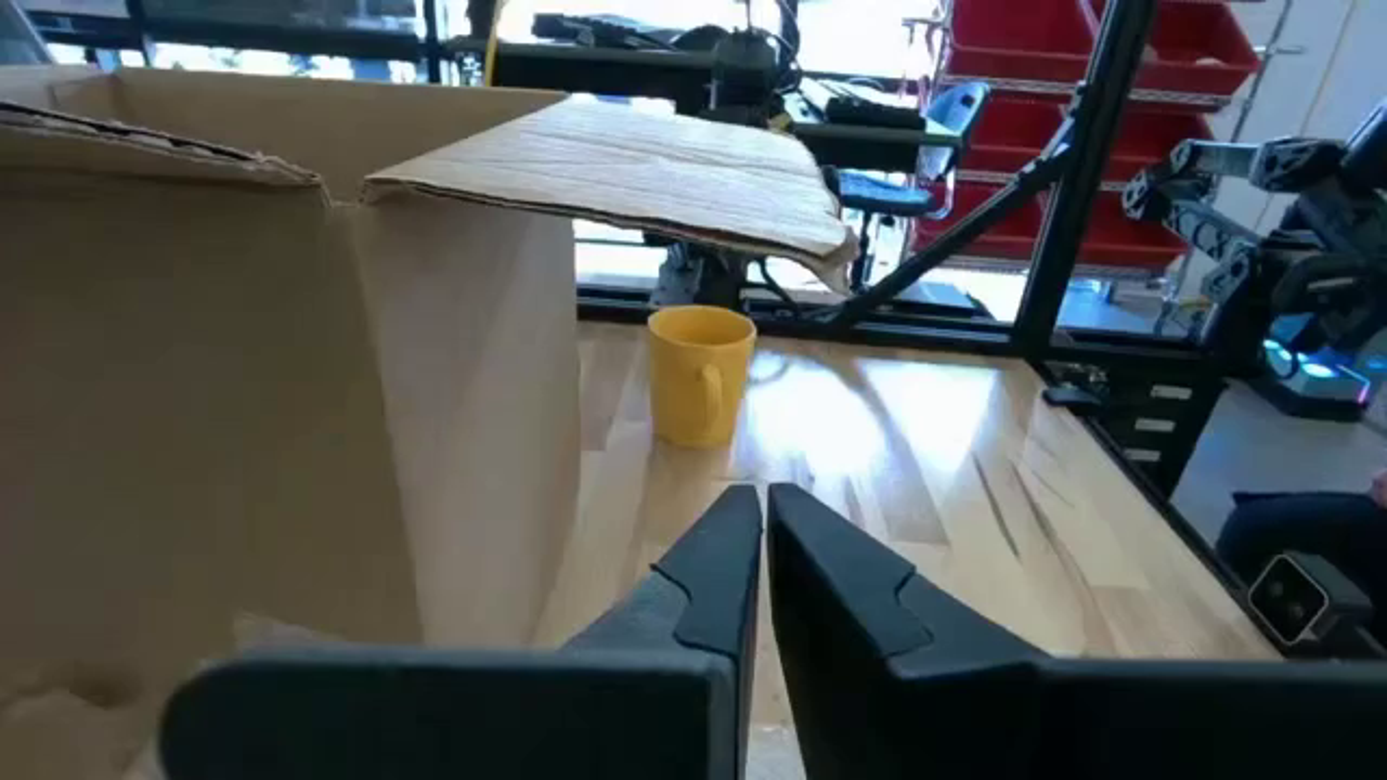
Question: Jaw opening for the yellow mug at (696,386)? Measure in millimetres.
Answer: Maybe 74 millimetres.

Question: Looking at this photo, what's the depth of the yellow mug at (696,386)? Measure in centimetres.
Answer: The camera is 53.9 centimetres from the yellow mug at (696,386).

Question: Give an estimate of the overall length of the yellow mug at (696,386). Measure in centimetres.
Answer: Roughly 11.4 centimetres at its longest.

